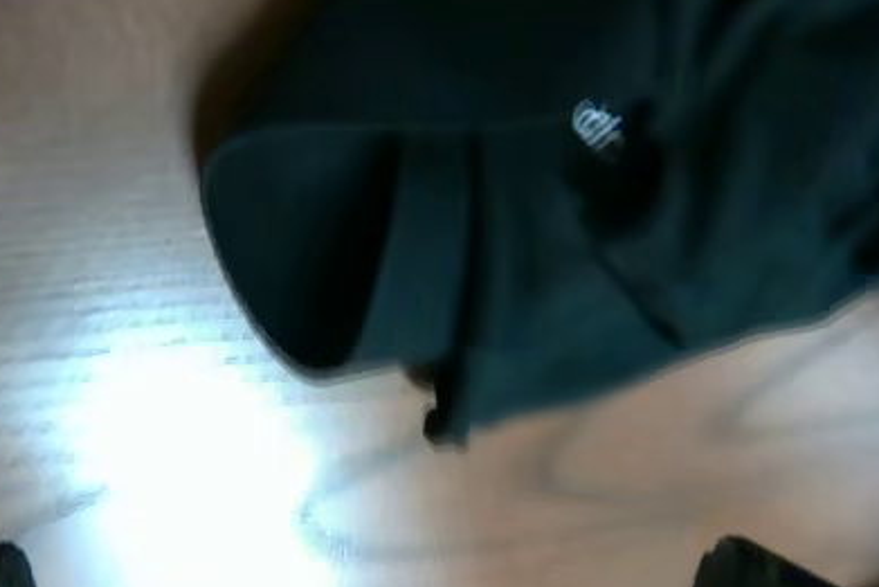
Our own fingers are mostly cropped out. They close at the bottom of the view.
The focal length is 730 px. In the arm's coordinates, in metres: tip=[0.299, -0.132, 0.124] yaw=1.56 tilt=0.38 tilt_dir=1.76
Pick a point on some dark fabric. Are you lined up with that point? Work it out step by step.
Dark fabric: at (828, 57)
Where the gripper would land: (195, 276)
Offset right in the image ≈ 0.223 m
Offset up in the image ≈ 0.059 m
Image right, in the arm's axes = (cos(yaw), sin(yaw)) = (cos(1.56), sin(1.56)) = (0.011, 1.000)
Image up, in the arm's axes = (-sin(yaw), cos(yaw)) = (-1.000, 0.011)
Move = offset right × image right + offset up × image up = 0.223 × (0.011, 1.000) + 0.059 × (-1.000, 0.011) = (-0.057, 0.224) m
Goal = tip + move = (0.299, -0.132) + (-0.057, 0.224) = (0.242, 0.092) m
Length of the move = √((-0.057)² + 0.224²) = 0.231 m
Lined up (within 0.02 m)? 0.231 ≥ 0.02, so no
